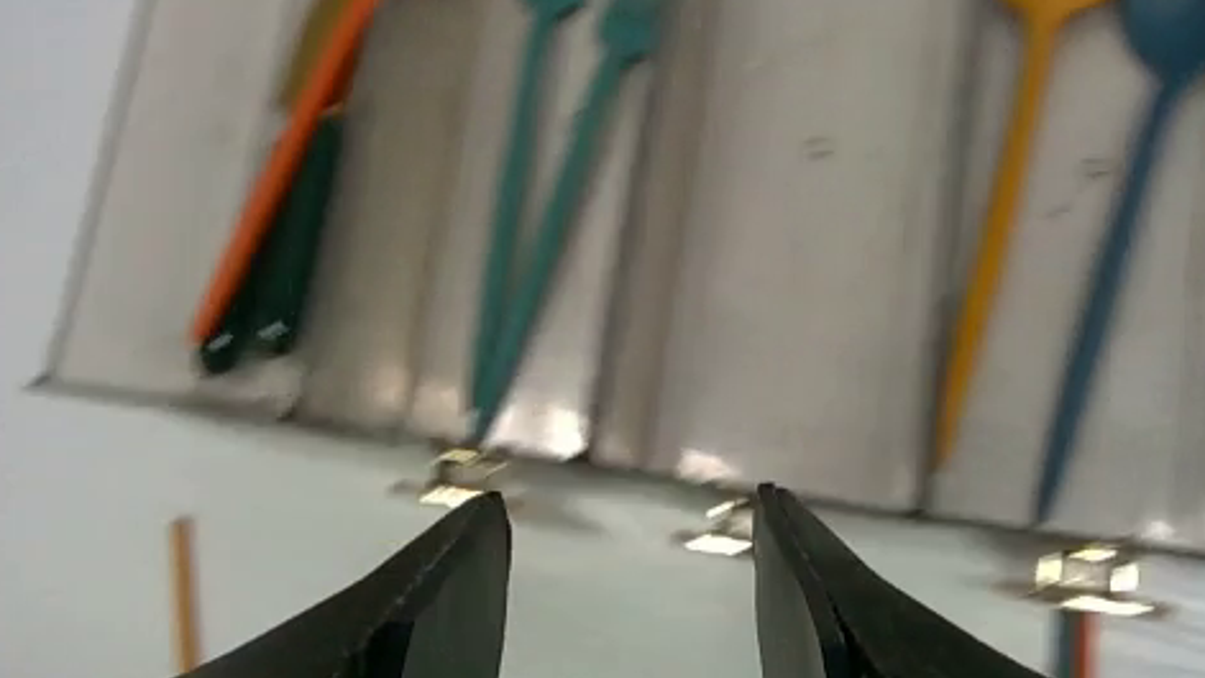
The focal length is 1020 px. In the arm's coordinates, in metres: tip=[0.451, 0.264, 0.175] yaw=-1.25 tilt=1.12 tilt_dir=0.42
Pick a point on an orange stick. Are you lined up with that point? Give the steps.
Orange stick: pixel (315, 95)
Going straight down, the gripper lands at: (753, 565)
Gap right in the picture ≈ -0.136 m
Gap up in the picture ≈ 0.153 m
Picture right, in the arm's axes = (cos(yaw), sin(yaw)) = (cos(-1.25), sin(-1.25)) = (0.315, -0.949)
Picture up, in the arm's axes = (-sin(yaw), cos(yaw)) = (0.949, 0.315)
Move = gap right × picture right + gap up × picture up = -0.136 × (0.315, -0.949) + 0.153 × (0.949, 0.315) = (0.102, 0.177) m
Target = tip + move = (0.451, 0.264) + (0.102, 0.177) = (0.553, 0.441) m
Distance to move = √(0.102² + 0.177²) = 0.204 m
Lined up (within 0.02 m)? 0.204 ≥ 0.02, so no
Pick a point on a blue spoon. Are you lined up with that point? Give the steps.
Blue spoon: pixel (1190, 3)
Going straight down, the gripper lands at: (753, 565)
Gap right in the picture ≈ 0.127 m
Gap up in the picture ≈ 0.145 m
Picture right, in the arm's axes = (cos(yaw), sin(yaw)) = (cos(-1.25), sin(-1.25)) = (0.315, -0.949)
Picture up, in the arm's axes = (-sin(yaw), cos(yaw)) = (0.949, 0.315)
Move = gap right × picture right + gap up × picture up = 0.127 × (0.315, -0.949) + 0.145 × (0.949, 0.315) = (0.178, -0.075) m
Target = tip + move = (0.451, 0.264) + (0.178, -0.075) = (0.629, 0.189) m
Distance to move = √(0.178² + (-0.075)²) = 0.193 m
Lined up (within 0.02 m)? 0.193 ≥ 0.02, so no
